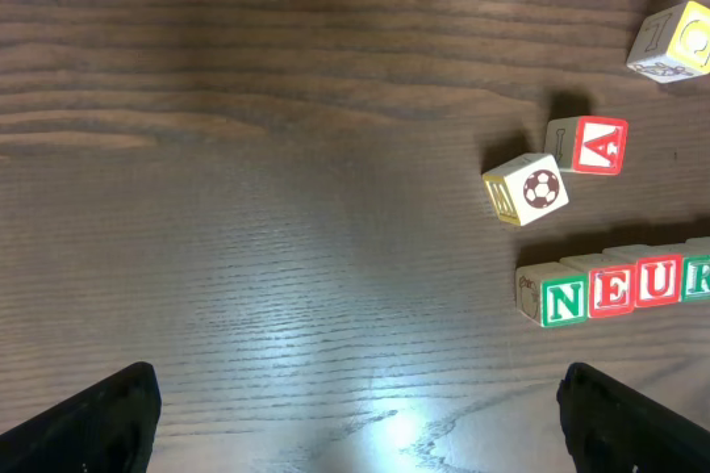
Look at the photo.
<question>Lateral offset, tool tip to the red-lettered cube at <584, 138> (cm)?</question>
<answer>12.5 centimeters right to line up with the red-lettered cube at <584, 138>.</answer>
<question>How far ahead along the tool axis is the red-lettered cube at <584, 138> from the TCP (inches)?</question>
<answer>Approx. 6.3 inches.</answer>
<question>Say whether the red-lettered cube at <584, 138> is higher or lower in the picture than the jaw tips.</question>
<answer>In the picture, the red-lettered cube at <584, 138> appears higher than the jaw tips.</answer>
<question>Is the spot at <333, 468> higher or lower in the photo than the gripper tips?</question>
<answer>The spot at <333, 468> is lower in the photo.</answer>
